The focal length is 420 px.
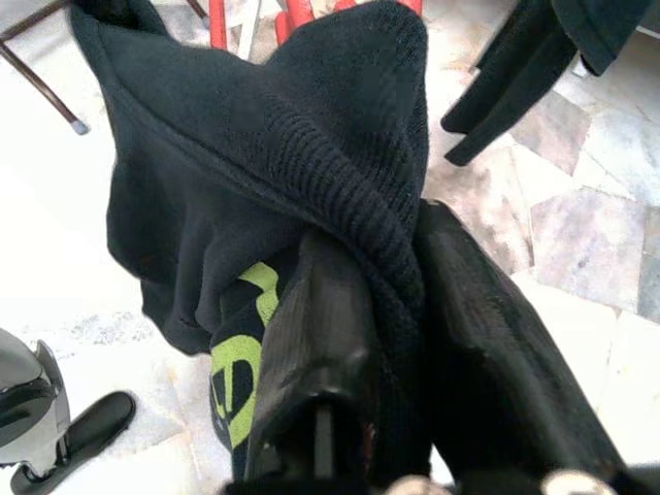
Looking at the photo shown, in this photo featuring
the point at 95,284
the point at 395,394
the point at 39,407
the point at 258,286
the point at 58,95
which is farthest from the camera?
the point at 58,95

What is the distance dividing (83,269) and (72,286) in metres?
0.036

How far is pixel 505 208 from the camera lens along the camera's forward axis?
3.163ft

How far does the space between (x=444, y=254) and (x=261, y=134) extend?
0.039 metres

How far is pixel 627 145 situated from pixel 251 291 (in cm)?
129.4

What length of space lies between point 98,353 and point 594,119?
1303 millimetres

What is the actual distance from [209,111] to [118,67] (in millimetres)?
60

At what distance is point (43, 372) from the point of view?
396 mm

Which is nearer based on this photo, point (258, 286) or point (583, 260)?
point (258, 286)

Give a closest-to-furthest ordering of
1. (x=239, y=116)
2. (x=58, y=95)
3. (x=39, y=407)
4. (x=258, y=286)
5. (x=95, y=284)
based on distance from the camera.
1. (x=239, y=116)
2. (x=258, y=286)
3. (x=39, y=407)
4. (x=95, y=284)
5. (x=58, y=95)

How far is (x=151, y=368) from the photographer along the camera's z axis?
2.411 feet

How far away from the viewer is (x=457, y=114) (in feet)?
2.806

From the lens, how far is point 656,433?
79.1cm

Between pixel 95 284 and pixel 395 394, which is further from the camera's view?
pixel 95 284

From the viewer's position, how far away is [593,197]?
100.5 centimetres

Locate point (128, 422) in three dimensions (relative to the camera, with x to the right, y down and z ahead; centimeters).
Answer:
(-33.4, 29.7, 69.1)

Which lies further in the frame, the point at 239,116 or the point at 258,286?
the point at 258,286

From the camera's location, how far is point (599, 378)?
823 mm

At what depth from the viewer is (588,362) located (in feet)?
2.735

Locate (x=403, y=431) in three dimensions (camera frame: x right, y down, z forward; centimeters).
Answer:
(1.1, 2.8, 6.1)

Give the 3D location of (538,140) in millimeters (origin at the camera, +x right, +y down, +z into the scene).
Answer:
(540, -265, 1066)

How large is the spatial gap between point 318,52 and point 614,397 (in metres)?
0.978

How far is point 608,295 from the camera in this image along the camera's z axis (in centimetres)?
89.9
